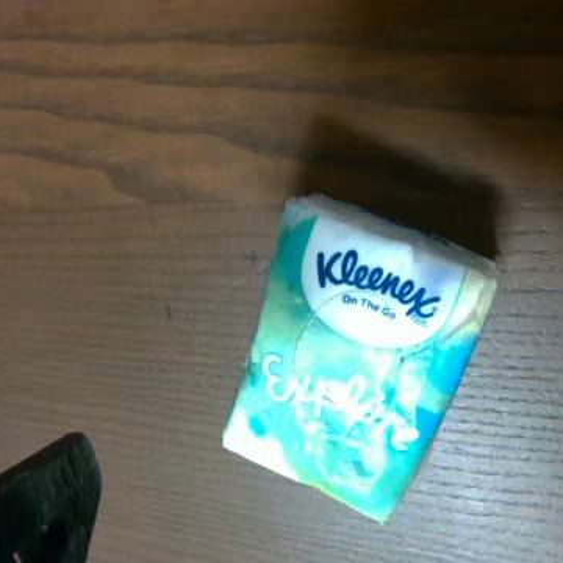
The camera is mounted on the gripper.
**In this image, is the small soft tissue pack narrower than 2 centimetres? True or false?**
false

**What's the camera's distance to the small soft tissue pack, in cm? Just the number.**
11.2

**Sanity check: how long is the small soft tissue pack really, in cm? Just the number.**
6.8

